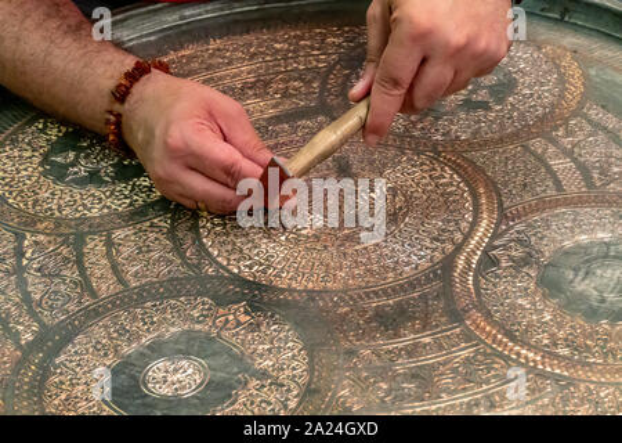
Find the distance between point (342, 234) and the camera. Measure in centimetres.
89.4 centimetres

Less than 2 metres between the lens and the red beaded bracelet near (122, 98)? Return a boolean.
True

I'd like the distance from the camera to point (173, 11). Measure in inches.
44.6 inches

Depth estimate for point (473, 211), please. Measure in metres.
0.907 metres

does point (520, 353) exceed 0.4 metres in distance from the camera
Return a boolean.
True

